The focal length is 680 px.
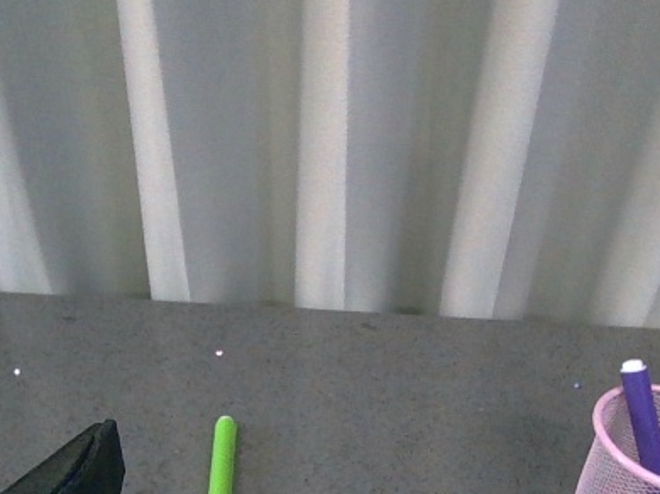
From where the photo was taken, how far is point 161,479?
45.2 centimetres

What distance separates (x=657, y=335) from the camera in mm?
655

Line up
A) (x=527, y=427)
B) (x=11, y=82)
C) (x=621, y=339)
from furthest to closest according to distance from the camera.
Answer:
(x=621, y=339)
(x=11, y=82)
(x=527, y=427)

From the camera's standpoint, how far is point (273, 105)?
0.62 meters

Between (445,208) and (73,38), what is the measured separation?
36.5 cm

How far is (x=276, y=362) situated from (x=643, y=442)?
30.2 cm

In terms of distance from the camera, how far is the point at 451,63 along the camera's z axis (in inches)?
23.25

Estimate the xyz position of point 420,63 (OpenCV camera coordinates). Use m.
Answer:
(0.076, -0.152, 0.580)

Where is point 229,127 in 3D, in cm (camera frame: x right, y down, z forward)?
(-8.9, -10.5, 61.1)

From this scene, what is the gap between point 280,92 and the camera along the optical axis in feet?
2.01

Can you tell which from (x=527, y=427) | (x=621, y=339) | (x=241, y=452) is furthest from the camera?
(x=621, y=339)

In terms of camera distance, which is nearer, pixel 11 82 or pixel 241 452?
pixel 241 452

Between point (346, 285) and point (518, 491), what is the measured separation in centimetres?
25.9

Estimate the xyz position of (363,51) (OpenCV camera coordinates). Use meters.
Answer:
(0.026, -0.151, 0.541)

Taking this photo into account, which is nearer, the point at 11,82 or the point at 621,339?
the point at 11,82

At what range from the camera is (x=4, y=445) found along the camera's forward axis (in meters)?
0.48

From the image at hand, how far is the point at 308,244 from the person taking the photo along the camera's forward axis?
641mm

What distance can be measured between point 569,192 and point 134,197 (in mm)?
414

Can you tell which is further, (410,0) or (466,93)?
(466,93)

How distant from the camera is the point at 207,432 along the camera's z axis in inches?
19.59

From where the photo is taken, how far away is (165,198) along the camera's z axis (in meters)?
0.61

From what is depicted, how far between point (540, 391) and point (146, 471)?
327 mm

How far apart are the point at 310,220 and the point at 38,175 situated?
0.827ft
